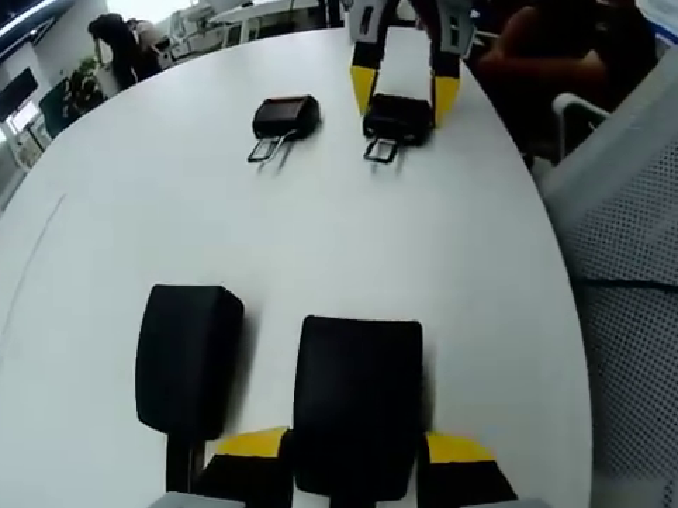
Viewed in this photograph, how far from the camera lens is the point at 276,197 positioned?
20.2 cm

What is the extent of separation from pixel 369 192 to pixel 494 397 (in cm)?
14.5

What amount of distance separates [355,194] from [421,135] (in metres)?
0.08

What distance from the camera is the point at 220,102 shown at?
0.32 meters

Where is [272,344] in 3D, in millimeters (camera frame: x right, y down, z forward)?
(-35, 45, 145)

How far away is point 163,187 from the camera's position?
233 mm

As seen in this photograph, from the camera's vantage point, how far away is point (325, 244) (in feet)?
0.58

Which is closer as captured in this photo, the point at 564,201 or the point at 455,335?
the point at 455,335

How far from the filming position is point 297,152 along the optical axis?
0.23 meters

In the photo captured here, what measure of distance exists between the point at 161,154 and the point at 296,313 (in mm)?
253

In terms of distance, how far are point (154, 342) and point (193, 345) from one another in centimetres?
2.5

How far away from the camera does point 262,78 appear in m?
0.35

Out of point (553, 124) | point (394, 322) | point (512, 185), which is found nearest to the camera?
point (394, 322)

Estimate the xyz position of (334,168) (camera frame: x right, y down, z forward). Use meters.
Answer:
(-0.004, -0.063, 0.213)

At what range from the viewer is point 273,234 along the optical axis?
0.18 meters

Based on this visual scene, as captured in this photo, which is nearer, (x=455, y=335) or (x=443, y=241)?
(x=455, y=335)

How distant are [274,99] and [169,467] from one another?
0.28 meters

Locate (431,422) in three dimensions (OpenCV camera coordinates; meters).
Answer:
(0.042, 0.076, 0.115)

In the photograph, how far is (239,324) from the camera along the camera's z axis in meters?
0.14

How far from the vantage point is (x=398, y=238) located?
172 mm

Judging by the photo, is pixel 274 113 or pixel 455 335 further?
pixel 274 113

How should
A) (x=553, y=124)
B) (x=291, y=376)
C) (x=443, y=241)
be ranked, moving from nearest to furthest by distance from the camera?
(x=291, y=376) → (x=443, y=241) → (x=553, y=124)

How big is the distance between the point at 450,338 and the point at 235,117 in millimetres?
293
